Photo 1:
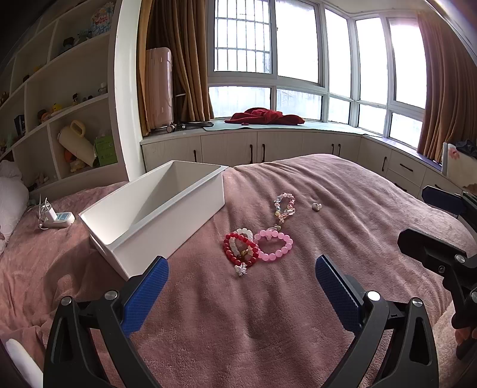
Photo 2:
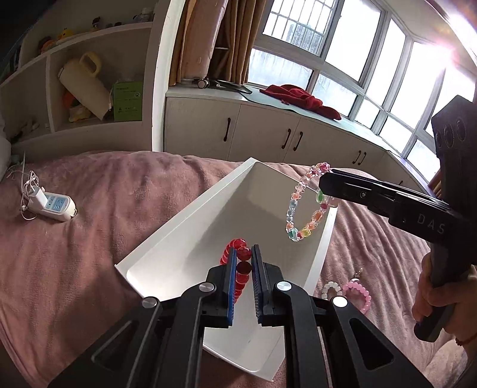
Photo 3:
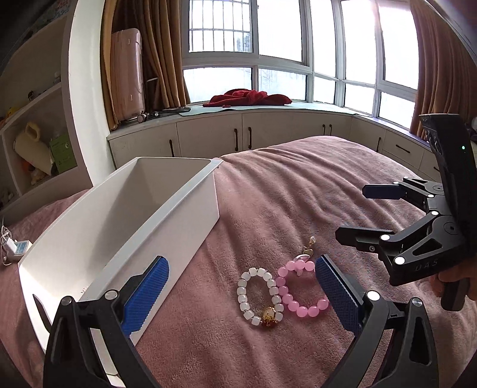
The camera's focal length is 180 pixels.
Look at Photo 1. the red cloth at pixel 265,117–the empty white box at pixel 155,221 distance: 122 centimeters
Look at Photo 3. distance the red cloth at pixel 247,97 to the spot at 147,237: 120 centimeters
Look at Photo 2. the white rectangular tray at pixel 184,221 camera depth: 21 centimeters
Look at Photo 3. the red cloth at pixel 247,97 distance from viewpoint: 106 centimeters
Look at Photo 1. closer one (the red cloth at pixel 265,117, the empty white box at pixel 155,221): the empty white box
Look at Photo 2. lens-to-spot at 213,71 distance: 92 centimeters
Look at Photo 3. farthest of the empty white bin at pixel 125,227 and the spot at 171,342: the empty white bin at pixel 125,227
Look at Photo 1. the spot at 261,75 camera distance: 140 centimeters
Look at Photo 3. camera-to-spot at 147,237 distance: 13 centimeters
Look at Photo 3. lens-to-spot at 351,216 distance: 26 centimeters
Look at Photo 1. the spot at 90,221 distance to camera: 28 centimeters
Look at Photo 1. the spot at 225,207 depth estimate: 43 centimeters
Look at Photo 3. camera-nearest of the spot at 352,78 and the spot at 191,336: the spot at 191,336
